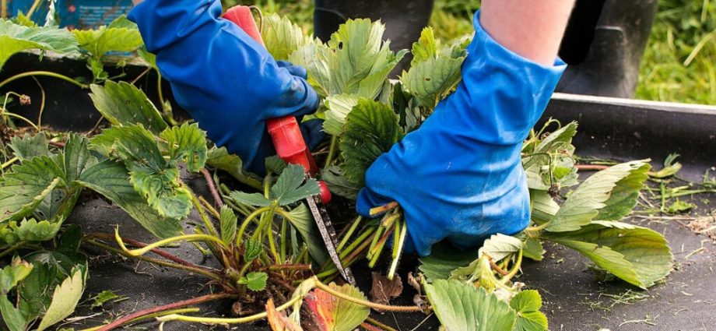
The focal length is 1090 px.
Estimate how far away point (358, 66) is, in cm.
88.1
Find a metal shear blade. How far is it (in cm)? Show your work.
Location: (328, 236)
Opposite edges: (311, 196), (351, 284)
Span in pixels = sqrt((351 - 311)^2 + (284 - 196)^2) = 97 px
Physical span ≈ 7.2 cm
Distance = focal length * physical span / span in pixels = 1090 * 7.2 / 97 = 80.9 cm
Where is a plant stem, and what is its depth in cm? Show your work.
Location: (228, 320)
Opposite edges: (158, 320), (301, 298)
Span in pixels = sqrt((301 - 158)^2 + (320 - 298)^2) = 145 px
Physical span ≈ 10.0 cm
Distance = focal length * physical span / span in pixels = 1090 * 10.0 / 145 = 75.2 cm
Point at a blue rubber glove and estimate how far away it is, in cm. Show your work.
Location: (466, 153)
Opposite edges: (405, 251), (527, 59)
Span in pixels = sqrt((527 - 405)^2 + (251 - 59)^2) = 227 px
Physical span ≈ 16.8 cm
Distance = focal length * physical span / span in pixels = 1090 * 16.8 / 227 = 80.7 cm
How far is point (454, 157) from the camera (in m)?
0.796
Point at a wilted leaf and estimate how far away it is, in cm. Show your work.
Location: (622, 251)
Opposite edges: (544, 234), (672, 265)
Span in pixels = sqrt((672 - 544)^2 + (265 - 234)^2) = 132 px
Physical span ≈ 10.3 cm
Distance = focal length * physical span / span in pixels = 1090 * 10.3 / 132 = 85.1 cm
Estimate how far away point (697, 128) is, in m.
1.060
